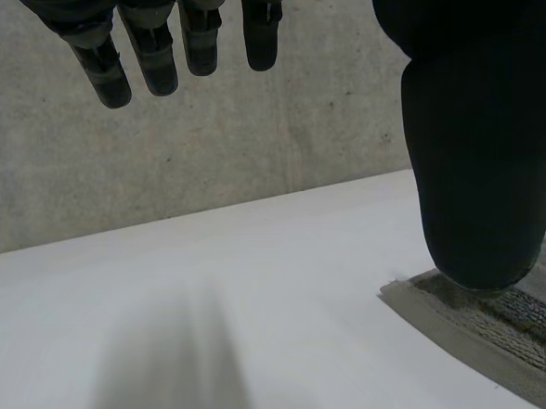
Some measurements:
> Would you say pixel (351, 381) or pixel (206, 193) is farther from the camera? Answer in a sentence.
The farther one is pixel (206, 193).
> What's the as-the-crow-flies distance from pixel (165, 198) to pixel (65, 389)? Tell me briefly.
Looks like 36.8 centimeters.
> Please report the distance between the lens and pixel (65, 389). Tell me briefly.
Depth: 29.6 centimeters.
> what depth is pixel (276, 299) at
Tell me briefly.
Somewhere near 37.8 centimeters.
